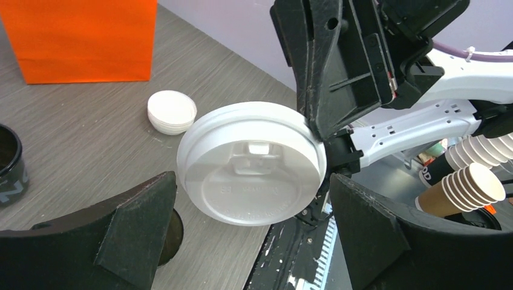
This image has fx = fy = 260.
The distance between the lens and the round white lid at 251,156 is 0.13 metres.
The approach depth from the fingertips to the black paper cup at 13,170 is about 0.09 metres.
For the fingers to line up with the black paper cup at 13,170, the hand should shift 0.28 metres to the left.
